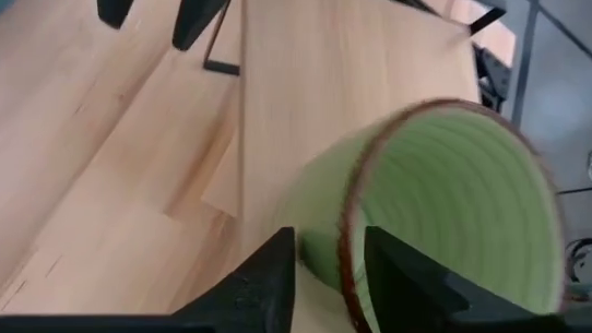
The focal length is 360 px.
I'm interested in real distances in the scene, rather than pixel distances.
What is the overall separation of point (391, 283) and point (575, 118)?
266.4cm

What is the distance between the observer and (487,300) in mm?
61

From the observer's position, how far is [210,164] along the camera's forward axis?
33.5 centimetres

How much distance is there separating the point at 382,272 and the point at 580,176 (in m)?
2.507

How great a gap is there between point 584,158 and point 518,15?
0.948 m

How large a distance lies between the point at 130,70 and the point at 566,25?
2953mm

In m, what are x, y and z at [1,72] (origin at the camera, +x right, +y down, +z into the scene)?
(-0.236, -0.075, 0.286)

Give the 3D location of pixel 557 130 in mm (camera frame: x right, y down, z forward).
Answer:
(1517, -209, 2025)

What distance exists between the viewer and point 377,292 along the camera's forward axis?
0.091 m

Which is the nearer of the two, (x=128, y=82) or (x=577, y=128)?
(x=128, y=82)

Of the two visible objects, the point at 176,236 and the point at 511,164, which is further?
the point at 176,236

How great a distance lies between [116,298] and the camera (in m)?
0.276

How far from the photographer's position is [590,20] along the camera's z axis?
251.1 cm

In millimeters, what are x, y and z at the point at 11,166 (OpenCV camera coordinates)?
(-219, 0, 272)

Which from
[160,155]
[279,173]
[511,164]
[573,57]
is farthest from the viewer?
[573,57]

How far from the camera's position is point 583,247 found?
179.7 centimetres

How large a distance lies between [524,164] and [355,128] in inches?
4.73

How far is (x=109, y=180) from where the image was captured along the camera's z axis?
296mm

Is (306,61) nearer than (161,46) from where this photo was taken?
Yes

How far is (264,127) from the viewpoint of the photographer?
0.204m

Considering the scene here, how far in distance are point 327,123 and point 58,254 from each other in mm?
228

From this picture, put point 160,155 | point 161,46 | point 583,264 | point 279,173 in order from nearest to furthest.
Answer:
point 279,173 < point 160,155 < point 161,46 < point 583,264

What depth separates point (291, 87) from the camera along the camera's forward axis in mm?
218
